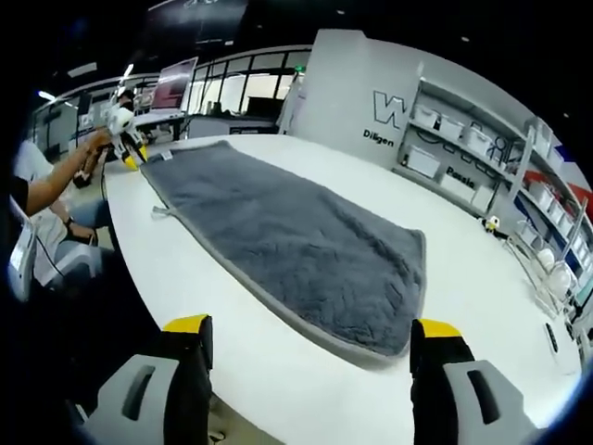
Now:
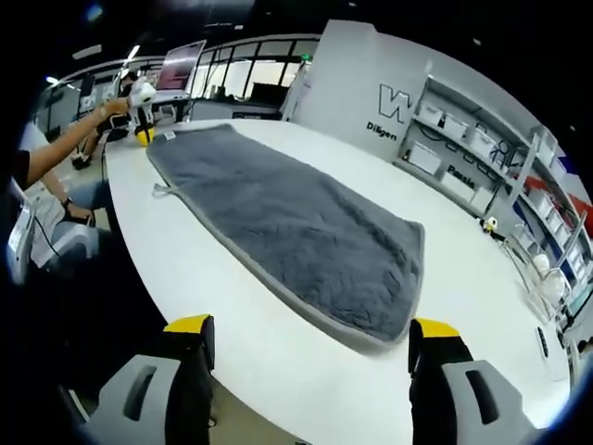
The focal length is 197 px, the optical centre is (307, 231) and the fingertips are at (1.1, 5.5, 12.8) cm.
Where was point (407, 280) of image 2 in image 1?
[410, 291]
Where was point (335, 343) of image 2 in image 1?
[338, 360]
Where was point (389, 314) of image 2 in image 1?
[392, 328]
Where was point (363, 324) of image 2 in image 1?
[366, 340]
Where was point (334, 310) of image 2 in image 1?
[336, 328]
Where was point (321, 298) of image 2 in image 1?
[324, 317]
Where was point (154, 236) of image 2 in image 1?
[154, 259]
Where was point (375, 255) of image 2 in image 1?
[376, 267]
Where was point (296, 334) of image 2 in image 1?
[299, 354]
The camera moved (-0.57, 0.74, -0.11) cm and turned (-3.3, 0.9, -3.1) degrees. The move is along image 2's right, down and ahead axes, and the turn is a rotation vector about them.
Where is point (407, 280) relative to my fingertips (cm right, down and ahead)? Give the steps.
Match in image 1: (410, 291)
Lens distortion: too large to triangulate
Depth ≈ 23.2 cm
Right of the camera ≈ 13.2 cm
Down from the camera ≈ 6.6 cm
Offset = (right, down, depth) − fingertips = (13.2, 6.6, 23.2) − (1.1, 5.5, 12.8) = (12.1, 1.1, 10.4) cm
If I closed now, would that point be between the fingertips? no
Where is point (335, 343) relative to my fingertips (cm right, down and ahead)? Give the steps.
Match in image 1: (338, 360)
Lens distortion: too large to triangulate
Depth ≈ 15.0 cm
Right of the camera ≈ 2.5 cm
Down from the camera ≈ 9.8 cm
Offset = (right, down, depth) − fingertips = (2.5, 9.8, 15.0) − (1.1, 5.5, 12.8) = (1.4, 4.3, 2.2) cm
If I closed now, would that point be between the fingertips? no
